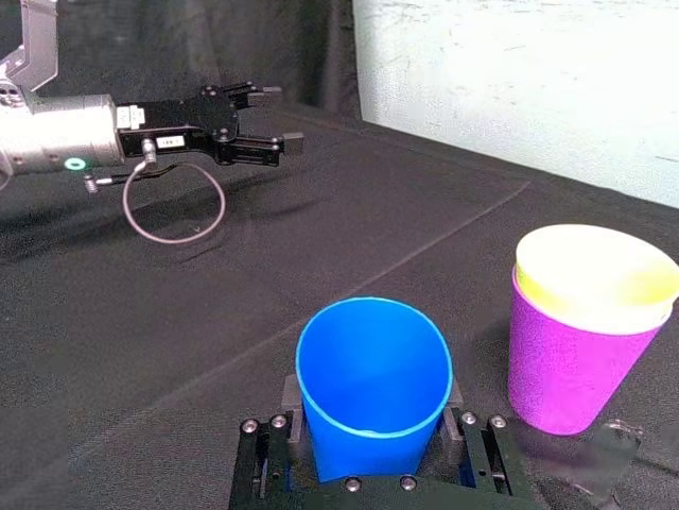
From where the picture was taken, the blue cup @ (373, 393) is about 193 mm away.
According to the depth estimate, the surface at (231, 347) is 282 mm from the camera.
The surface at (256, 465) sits 145 mm from the camera.
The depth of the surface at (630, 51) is 588 mm.
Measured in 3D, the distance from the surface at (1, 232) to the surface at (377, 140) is 467 mm.
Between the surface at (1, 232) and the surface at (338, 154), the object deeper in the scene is the surface at (338, 154).
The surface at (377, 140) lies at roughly 604 mm from the camera.
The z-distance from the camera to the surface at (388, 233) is 392 mm.
